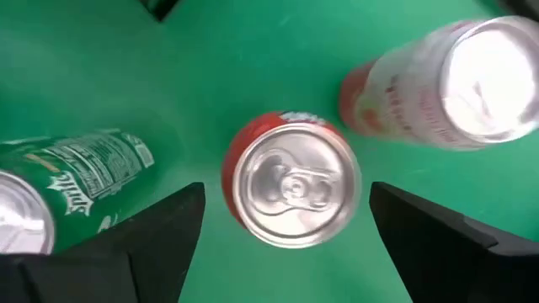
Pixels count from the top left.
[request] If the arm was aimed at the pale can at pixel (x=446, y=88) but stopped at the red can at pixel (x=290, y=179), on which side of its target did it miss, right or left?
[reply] left
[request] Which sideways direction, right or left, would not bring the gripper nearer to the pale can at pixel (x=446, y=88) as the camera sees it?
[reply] left
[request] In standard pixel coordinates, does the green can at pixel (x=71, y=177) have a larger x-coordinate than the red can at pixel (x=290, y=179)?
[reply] no
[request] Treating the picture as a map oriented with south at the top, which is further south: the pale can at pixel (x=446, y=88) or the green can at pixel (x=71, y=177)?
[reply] the pale can
